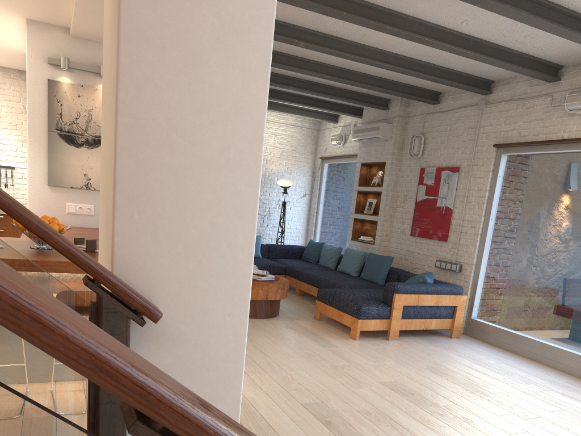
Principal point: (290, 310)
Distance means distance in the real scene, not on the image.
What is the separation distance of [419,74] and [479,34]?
39.1 inches

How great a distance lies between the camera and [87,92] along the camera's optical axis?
195 inches

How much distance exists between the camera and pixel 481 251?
6036 millimetres

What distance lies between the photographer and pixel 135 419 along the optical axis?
57cm

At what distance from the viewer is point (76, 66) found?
15.8 ft

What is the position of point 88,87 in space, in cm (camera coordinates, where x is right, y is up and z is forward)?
(-201, 222, 493)

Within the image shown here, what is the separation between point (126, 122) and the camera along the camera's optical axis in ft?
4.54

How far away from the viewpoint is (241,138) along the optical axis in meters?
1.53

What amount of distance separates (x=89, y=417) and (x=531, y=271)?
523 centimetres

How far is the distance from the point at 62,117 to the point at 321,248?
15.3 feet

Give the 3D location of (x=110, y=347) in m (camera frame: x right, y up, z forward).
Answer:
(-0.20, -0.04, 0.55)

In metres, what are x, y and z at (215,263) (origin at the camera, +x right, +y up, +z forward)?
(-0.24, 0.15, 1.59)

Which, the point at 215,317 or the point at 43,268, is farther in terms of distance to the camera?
the point at 43,268

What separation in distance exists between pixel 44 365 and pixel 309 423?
6.96 ft

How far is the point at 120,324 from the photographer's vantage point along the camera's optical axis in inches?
55.6

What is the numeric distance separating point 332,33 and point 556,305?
3.59 m

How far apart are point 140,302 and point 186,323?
0.71 feet

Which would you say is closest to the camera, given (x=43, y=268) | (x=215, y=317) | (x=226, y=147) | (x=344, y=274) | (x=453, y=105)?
(x=226, y=147)

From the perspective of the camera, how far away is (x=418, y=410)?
366cm

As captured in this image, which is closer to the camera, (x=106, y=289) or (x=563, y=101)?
(x=106, y=289)

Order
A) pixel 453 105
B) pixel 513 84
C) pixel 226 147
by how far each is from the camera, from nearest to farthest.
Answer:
pixel 226 147 < pixel 513 84 < pixel 453 105

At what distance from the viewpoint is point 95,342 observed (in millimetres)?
525
